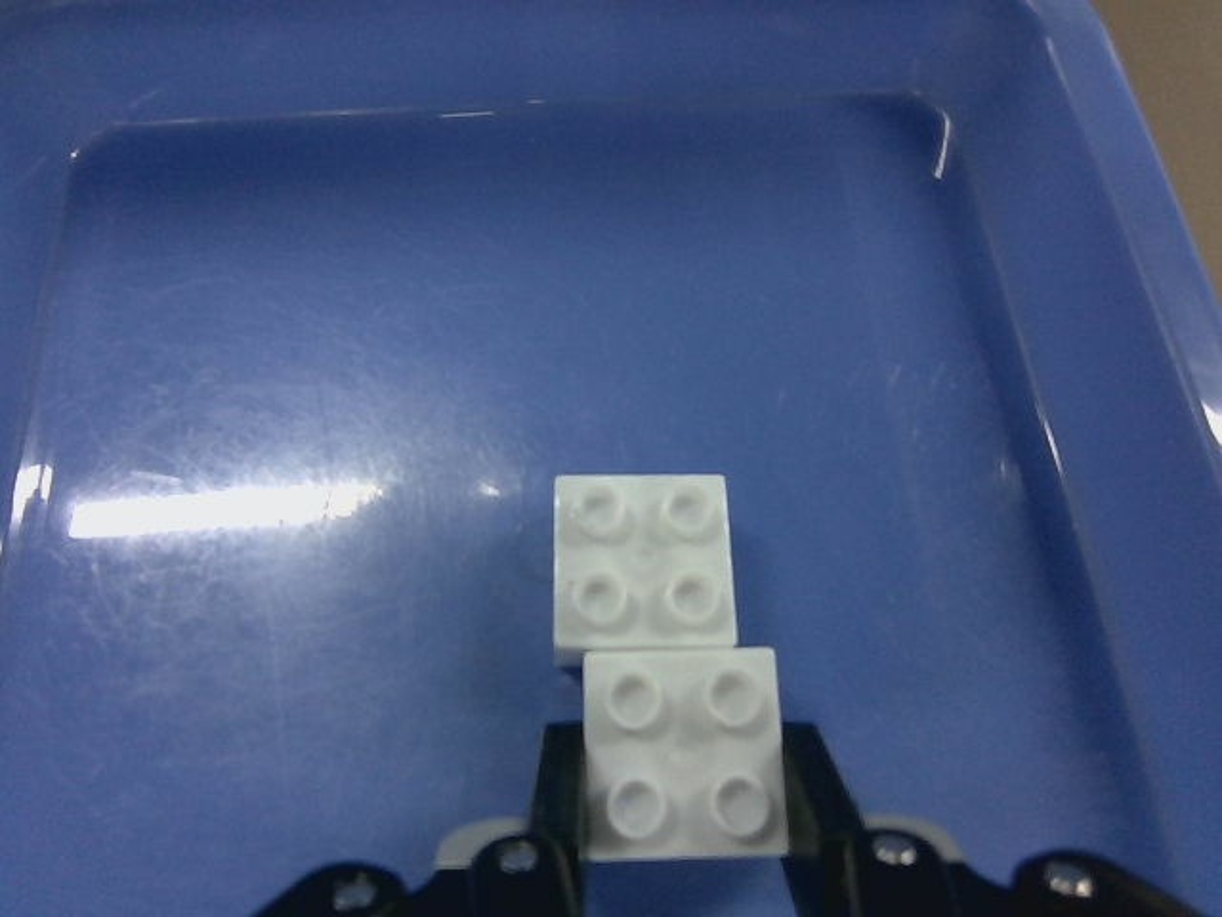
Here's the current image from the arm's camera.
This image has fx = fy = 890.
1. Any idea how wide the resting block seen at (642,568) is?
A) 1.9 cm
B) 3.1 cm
B
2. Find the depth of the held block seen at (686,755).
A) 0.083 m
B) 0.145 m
B
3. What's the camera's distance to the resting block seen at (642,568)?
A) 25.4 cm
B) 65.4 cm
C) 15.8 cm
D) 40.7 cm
C
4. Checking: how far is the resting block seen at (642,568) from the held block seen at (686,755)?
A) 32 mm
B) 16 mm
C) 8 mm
A
